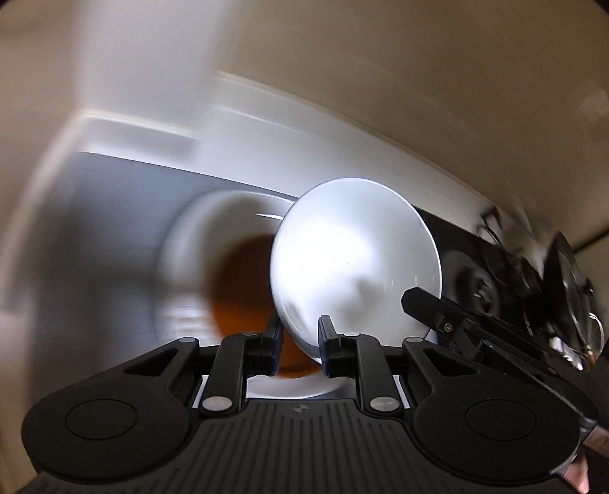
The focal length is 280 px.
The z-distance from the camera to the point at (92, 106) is 235 mm.
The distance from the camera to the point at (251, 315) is 285 mm.
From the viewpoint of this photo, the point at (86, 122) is 237 mm away.
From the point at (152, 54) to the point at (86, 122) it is 117 mm.
